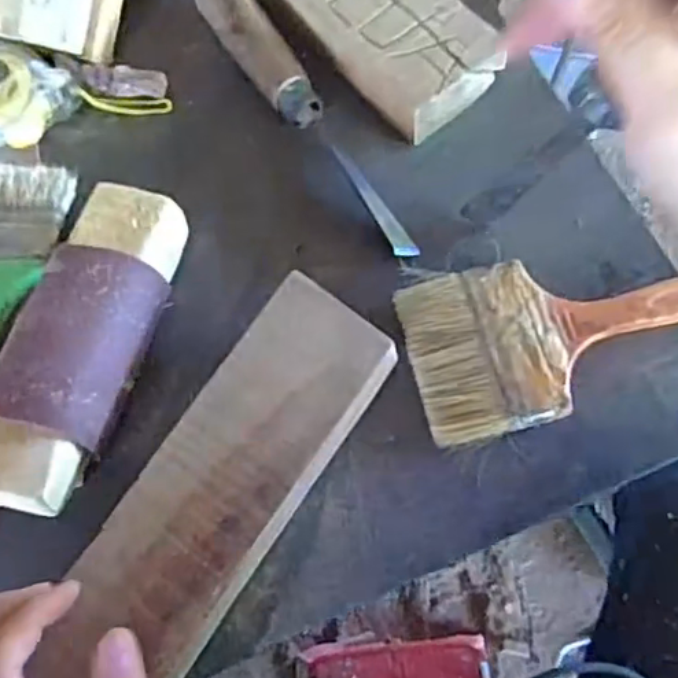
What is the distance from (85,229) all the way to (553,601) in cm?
91.9

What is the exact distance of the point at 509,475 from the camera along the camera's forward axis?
394 millimetres

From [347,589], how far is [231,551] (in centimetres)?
7.1

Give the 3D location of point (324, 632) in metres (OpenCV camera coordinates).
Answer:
(-0.020, 0.410, 1.084)

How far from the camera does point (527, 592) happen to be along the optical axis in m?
1.10

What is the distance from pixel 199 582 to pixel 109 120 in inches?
11.78

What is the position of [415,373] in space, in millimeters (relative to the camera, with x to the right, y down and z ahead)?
(40, 19, 413)

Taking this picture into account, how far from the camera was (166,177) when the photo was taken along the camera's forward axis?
0.48 m

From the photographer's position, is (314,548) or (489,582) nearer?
(314,548)

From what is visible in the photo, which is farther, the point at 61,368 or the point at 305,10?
the point at 305,10

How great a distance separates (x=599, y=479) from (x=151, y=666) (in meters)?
0.23

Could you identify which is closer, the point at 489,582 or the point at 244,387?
the point at 244,387

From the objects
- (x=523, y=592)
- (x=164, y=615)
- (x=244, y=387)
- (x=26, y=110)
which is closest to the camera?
(x=164, y=615)

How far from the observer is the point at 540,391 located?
0.40 metres

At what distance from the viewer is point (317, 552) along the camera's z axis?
0.39m

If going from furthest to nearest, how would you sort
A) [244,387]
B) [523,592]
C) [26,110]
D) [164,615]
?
[523,592] > [26,110] > [244,387] > [164,615]

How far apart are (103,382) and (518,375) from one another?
0.689ft

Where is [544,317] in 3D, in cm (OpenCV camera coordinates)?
(10.8, -1.1, 41.2)

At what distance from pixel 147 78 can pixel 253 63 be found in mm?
71

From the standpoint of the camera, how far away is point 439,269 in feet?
1.40

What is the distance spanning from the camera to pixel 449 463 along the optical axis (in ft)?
1.30

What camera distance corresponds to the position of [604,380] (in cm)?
41.2

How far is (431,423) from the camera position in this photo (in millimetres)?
403
